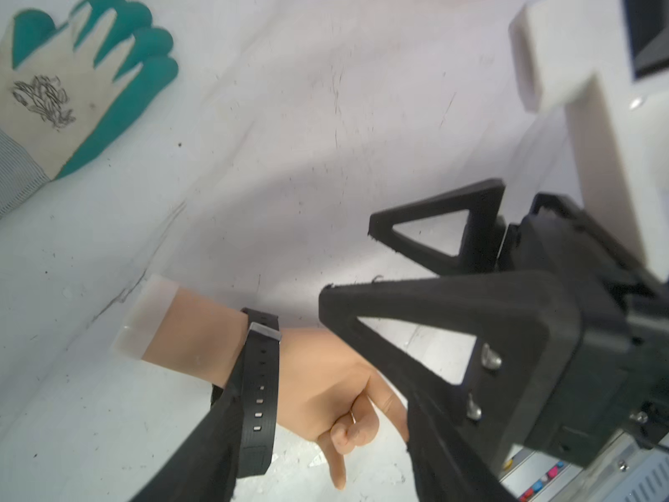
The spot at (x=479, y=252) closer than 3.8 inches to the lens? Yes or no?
no
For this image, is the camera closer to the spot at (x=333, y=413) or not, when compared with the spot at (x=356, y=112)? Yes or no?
yes
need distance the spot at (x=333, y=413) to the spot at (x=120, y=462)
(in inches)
about 6.6 inches
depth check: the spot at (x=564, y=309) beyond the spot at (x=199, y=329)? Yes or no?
no
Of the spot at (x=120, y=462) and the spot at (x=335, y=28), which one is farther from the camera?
the spot at (x=335, y=28)
